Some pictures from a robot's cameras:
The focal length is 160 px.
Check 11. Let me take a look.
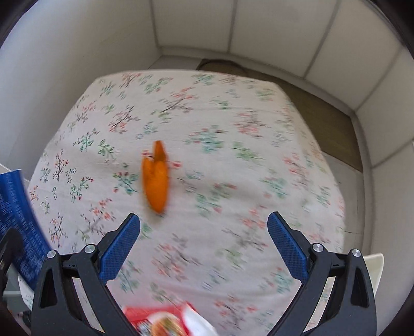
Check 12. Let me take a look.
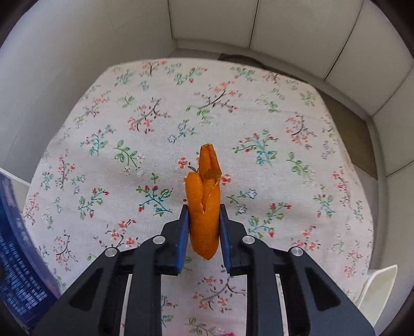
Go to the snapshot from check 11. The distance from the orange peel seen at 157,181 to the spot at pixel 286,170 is 17.6 centimeters.
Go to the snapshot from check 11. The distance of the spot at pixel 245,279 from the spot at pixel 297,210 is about 11.4 centimeters.
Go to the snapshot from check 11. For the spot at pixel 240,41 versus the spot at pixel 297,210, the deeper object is the spot at pixel 240,41.
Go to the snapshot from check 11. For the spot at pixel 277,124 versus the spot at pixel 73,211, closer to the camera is the spot at pixel 73,211.
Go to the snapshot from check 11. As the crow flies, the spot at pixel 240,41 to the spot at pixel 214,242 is 79.5 centimeters.
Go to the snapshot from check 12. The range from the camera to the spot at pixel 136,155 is 16.4 centimeters.
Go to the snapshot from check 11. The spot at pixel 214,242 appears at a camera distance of 17.3 centimeters.
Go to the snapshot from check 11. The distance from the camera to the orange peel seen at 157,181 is 17.6 centimeters.
